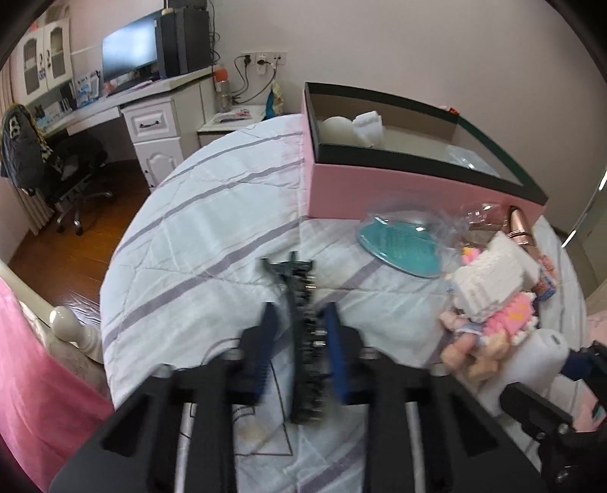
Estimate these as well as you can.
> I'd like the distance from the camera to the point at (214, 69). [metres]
About 0.916m.
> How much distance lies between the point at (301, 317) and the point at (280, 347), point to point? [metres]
Around 0.018m.
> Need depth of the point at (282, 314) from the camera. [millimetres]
It's 119mm away.
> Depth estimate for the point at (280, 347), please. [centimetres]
It's roughly 10.8cm from the lens.
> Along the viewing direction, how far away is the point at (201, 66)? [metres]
That's 0.836m.
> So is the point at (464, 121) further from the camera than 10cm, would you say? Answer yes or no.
yes
